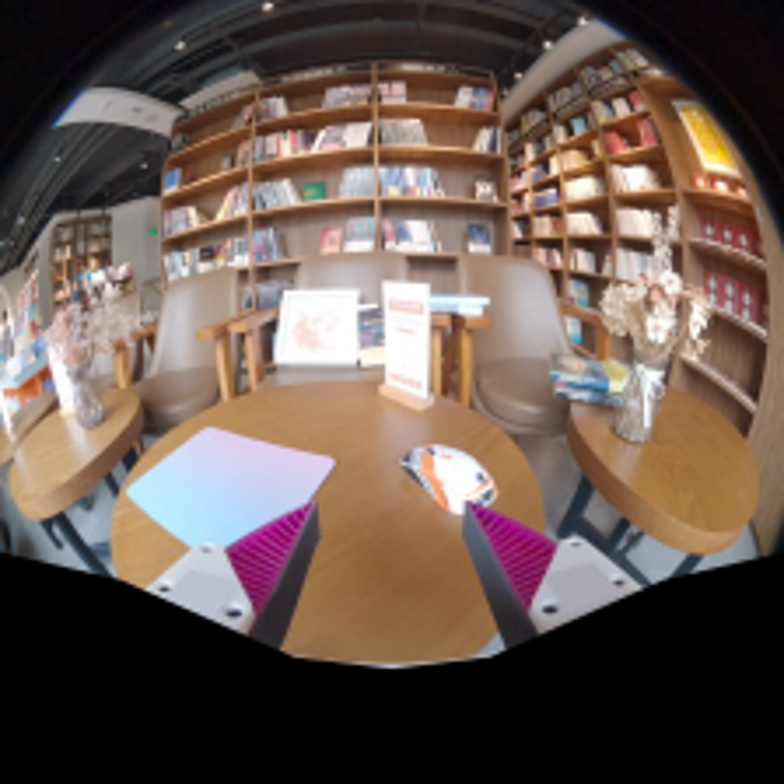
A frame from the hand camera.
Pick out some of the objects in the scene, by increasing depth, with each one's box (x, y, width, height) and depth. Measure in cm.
1. round wooden side table: [112, 382, 430, 283]; 23.9 cm
2. pastel gradient mouse pad: [126, 427, 210, 119]; 33.8 cm
3. glass vase: [612, 346, 56, 98]; 35.9 cm
4. white table sign: [382, 280, 52, 130]; 49.4 cm
5. book: [550, 354, 80, 42]; 58.0 cm
6. brown leather chair: [458, 256, 112, 178]; 87.8 cm
7. brown leather chair: [133, 270, 109, 160]; 95.6 cm
8. white framed picture: [276, 290, 84, 78]; 105.0 cm
9. brown leather chair: [262, 252, 144, 133]; 109.3 cm
10. book: [301, 182, 25, 21]; 174.5 cm
11. book: [466, 224, 24, 32]; 184.0 cm
12. book: [318, 228, 25, 28]; 195.0 cm

